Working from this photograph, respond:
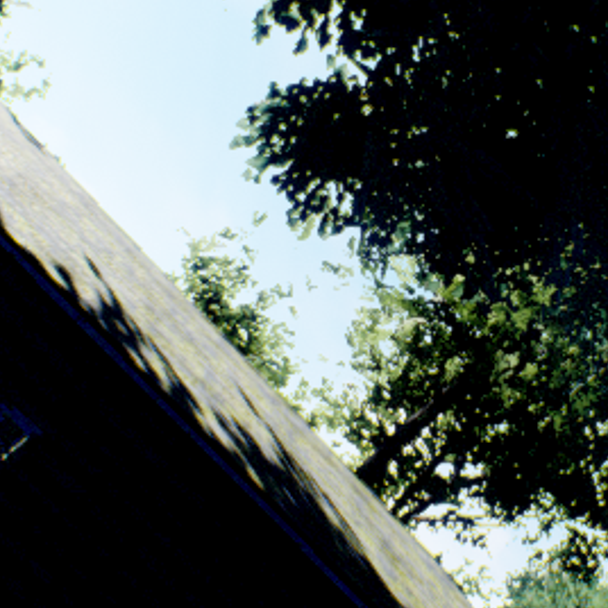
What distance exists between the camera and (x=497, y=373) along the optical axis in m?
19.9

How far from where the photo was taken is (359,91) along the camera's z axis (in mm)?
10825

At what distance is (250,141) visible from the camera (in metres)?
11.1

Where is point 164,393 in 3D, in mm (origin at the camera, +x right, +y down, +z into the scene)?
(-1215, 809, 7250)

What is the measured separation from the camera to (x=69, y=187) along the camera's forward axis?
12.4 meters

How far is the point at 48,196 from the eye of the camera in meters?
10.2

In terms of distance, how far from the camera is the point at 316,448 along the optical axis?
12.8 metres

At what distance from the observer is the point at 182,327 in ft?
35.8

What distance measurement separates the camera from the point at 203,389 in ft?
28.6

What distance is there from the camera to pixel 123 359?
23.8 feet
